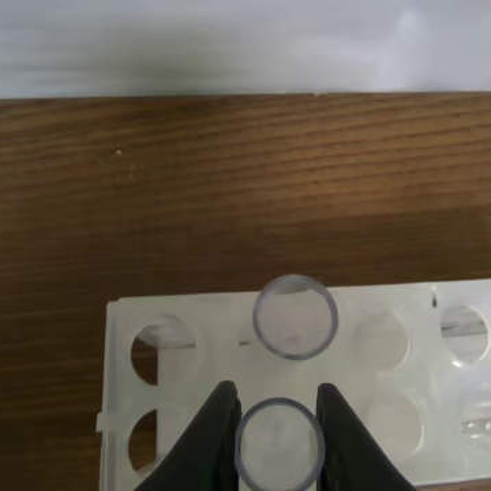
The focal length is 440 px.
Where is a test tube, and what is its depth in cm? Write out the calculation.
Pixel: (295, 319)
Edge pixels: (253, 317), (337, 317)
Span in pixels = 337 - 253 = 84 px
Real span: about 2.4 cm
Depth = focal length * real span / span in pixels = 440 * 2.4 / 84 = 12.6 cm
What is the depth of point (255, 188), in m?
0.238
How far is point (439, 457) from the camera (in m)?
0.118
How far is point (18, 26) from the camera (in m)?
0.207
